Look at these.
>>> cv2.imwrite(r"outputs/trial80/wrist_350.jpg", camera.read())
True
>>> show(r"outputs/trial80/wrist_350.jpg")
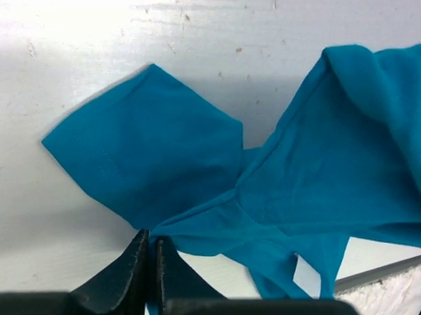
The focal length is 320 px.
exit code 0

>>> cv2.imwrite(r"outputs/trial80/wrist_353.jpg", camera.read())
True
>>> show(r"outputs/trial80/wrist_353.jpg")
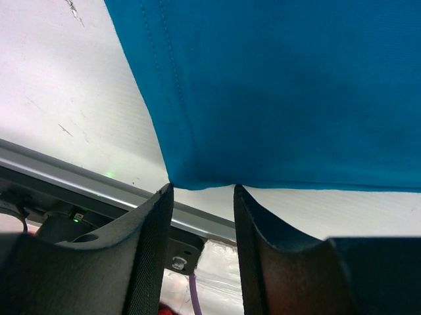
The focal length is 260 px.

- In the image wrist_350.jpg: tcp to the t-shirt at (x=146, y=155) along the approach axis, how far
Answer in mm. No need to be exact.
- The t-shirt at (x=146, y=155) is 47 millimetres ahead.
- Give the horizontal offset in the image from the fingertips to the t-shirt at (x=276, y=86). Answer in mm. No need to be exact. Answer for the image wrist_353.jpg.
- Maybe 32 millimetres right.
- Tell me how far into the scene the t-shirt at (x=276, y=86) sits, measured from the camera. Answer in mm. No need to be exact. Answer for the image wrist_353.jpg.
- Maybe 99 millimetres.
